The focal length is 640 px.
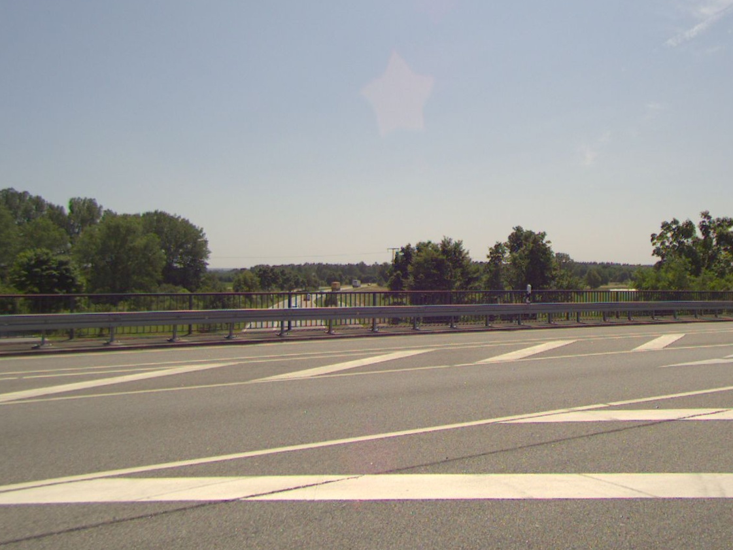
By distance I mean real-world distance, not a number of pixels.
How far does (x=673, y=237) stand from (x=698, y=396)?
120 feet

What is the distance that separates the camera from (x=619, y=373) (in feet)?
30.0

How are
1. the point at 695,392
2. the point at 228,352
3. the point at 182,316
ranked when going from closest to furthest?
the point at 695,392
the point at 228,352
the point at 182,316

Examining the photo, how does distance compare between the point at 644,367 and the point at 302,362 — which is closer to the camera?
the point at 644,367

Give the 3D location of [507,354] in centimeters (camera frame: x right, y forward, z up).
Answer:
(258, 1160, -138)

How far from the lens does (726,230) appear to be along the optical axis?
34.8m

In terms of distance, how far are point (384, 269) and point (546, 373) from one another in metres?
53.8

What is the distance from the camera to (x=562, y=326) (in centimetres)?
1828

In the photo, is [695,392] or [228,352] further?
[228,352]

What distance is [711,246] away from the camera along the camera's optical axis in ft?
119

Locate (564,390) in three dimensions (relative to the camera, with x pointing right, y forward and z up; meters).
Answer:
(2.40, 7.66, -1.35)

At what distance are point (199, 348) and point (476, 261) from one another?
122ft

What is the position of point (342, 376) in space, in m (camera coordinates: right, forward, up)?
(-0.32, 9.15, -1.37)

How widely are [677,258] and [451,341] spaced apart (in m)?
23.5

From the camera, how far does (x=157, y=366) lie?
1045 centimetres

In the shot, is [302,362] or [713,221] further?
[713,221]

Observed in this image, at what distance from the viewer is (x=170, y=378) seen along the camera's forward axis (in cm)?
925

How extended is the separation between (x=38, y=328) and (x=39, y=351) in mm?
1493

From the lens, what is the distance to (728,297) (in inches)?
1008

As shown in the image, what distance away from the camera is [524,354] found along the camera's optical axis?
1143cm

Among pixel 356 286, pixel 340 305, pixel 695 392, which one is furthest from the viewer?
pixel 356 286

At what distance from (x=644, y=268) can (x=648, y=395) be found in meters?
29.4

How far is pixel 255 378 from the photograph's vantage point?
29.8 ft
